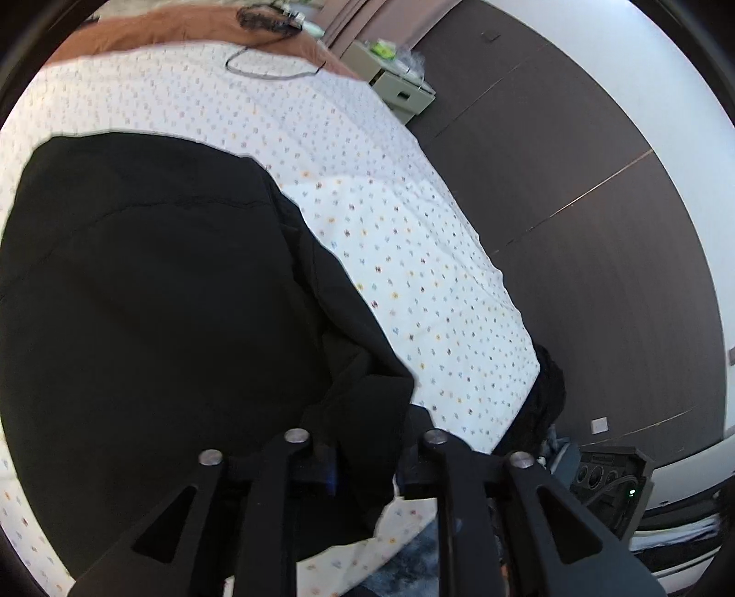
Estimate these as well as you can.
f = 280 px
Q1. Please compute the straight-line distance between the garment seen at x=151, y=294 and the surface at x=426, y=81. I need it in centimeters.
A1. 180.0

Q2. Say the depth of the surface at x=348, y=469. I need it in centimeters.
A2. 8.0

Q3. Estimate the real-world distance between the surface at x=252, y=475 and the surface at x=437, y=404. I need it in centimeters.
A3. 29.2

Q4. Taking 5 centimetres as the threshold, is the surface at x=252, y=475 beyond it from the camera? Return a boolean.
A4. True

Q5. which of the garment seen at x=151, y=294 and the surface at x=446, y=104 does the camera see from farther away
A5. surface at x=446, y=104

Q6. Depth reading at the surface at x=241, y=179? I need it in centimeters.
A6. 21.6

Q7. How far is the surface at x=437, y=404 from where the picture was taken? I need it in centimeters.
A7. 32.1

